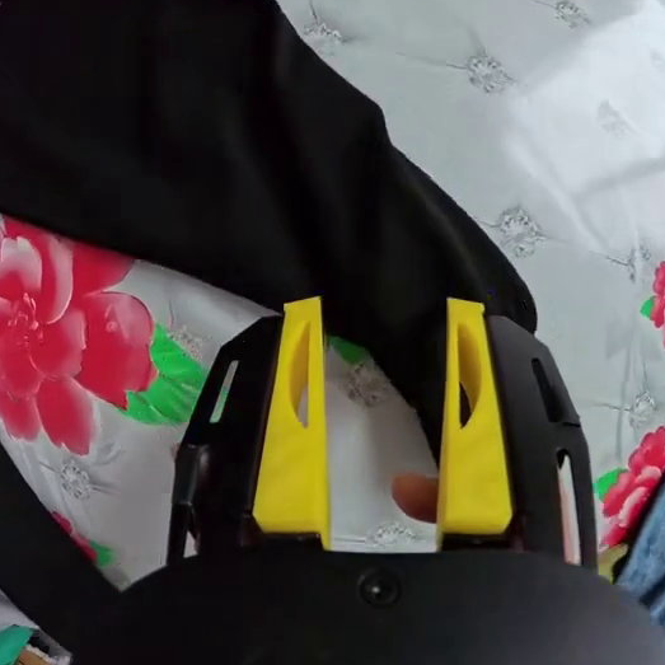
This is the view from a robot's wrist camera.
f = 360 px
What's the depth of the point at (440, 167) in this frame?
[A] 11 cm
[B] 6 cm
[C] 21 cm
[C] 21 cm

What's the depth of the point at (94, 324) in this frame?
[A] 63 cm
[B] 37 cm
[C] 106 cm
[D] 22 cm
[D] 22 cm

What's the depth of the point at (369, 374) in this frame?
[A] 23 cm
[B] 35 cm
[A] 23 cm

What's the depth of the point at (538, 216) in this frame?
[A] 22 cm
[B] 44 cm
[A] 22 cm

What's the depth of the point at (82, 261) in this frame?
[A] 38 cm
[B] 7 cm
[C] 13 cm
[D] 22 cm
[D] 22 cm

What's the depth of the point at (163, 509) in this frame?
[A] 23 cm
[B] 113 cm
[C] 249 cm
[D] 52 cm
[A] 23 cm

